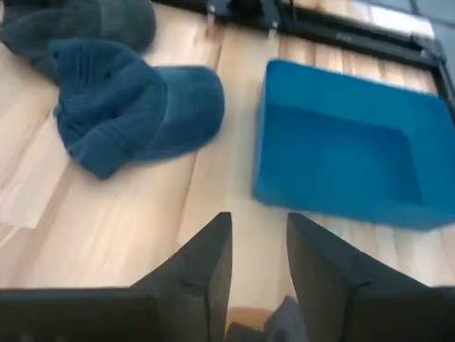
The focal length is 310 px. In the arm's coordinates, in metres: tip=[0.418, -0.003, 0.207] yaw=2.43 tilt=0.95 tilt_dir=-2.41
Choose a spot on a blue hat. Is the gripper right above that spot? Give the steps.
Blue hat: at (136, 104)
Where the gripper would land: (202, 318)
Offset right in the image ≈ -0.093 m
Offset up in the image ≈ 0.206 m
Image right, in the arm's axes = (cos(yaw), sin(yaw)) = (cos(2.43), sin(2.43)) = (-0.757, 0.653)
Image up, in the arm's axes = (-sin(yaw), cos(yaw)) = (-0.653, -0.757)
Move = offset right · image right + offset up · image up = -0.093 · (-0.757, 0.653) + 0.206 · (-0.653, -0.757) = (-0.064, -0.217) m
Target = tip + move = (0.418, -0.003) + (-0.064, -0.217) = (0.354, -0.220) m
Distance to move = √((-0.064)² + (-0.217)²) = 0.226 m
Lined up (within 0.02 m)? 0.226 ≥ 0.02, so no
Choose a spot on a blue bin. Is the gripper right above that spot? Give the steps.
Blue bin: at (357, 151)
Where the gripper would land: (202, 318)
Offset right in the image ≈ 0.204 m
Offset up in the image ≈ 0.221 m
Image right, in the arm's axes = (cos(yaw), sin(yaw)) = (cos(2.43), sin(2.43)) = (-0.757, 0.653)
Image up, in the arm's axes = (-sin(yaw), cos(yaw)) = (-0.653, -0.757)
Move = offset right · image right + offset up · image up = 0.204 · (-0.757, 0.653) + 0.221 · (-0.653, -0.757) = (-0.299, -0.034) m
Target = tip + move = (0.418, -0.003) + (-0.299, -0.034) = (0.119, -0.037) m
Distance to move = √((-0.299)² + (-0.034)²) = 0.301 m
Lined up (within 0.02 m)? 0.301 ≥ 0.02, so no
